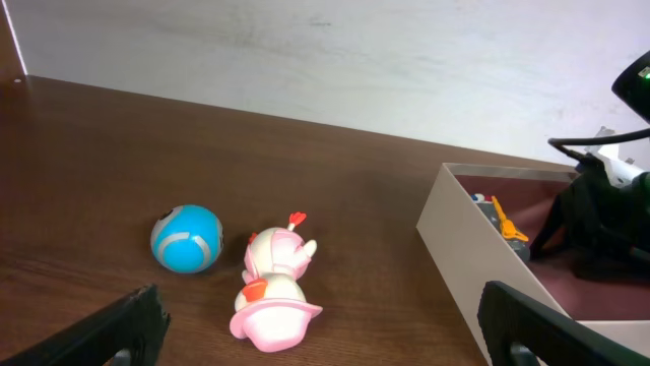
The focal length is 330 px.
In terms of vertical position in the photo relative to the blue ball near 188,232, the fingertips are further down.
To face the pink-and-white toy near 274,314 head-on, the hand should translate 3.5 centimeters to the left and 10.8 centimeters down.
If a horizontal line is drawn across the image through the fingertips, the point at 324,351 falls below it.
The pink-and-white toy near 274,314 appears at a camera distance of 22.7 centimeters.
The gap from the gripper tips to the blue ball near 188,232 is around 20.2 centimeters.
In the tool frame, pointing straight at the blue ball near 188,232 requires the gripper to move down.
